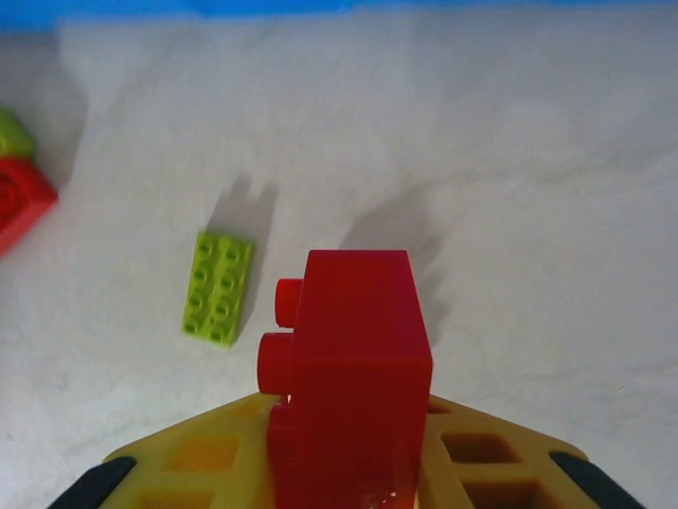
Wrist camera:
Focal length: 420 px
Using depth, how far is the spot at (379, 298) from the spot at (105, 190) (inches)? No need to be exact. Reply in plain English.
=> The Euclidean distance from the spot at (379, 298) to the spot at (105, 190) measures 9 inches.
Compare the spot at (94, 372) with the spot at (386, 25): which one is closer to the camera? Reply in plain English.
=> The nearer to the camera, of the spot at (94, 372) and the spot at (386, 25), is the spot at (386, 25).
Which has the larger distance to the camera, the spot at (642, 187) or the spot at (320, 387)? Reply in plain English.
=> Measured from the camera, the farther of the spot at (642, 187) and the spot at (320, 387) is the spot at (642, 187).
From the spot at (267, 116), how far is the spot at (386, 25) (inches)? No need to be exact. Reply in plain English.
=> The distance of the spot at (267, 116) from the spot at (386, 25) is about 3 inches.
Given 20 inches, is the spot at (267, 116) nearer the camera than that? Return a boolean.
=> true
Would you say the spot at (105, 190) or the spot at (379, 298) is farther from the camera? Reply in plain English.
=> Between the spot at (105, 190) and the spot at (379, 298), the greater distance from the camera belongs to the spot at (105, 190).
Work out how far the spot at (94, 372) is from the spot at (320, 387). Answer in inches. No need to be exact. Reply in plain English.
=> Between the spot at (94, 372) and the spot at (320, 387), the distance is 10 inches.
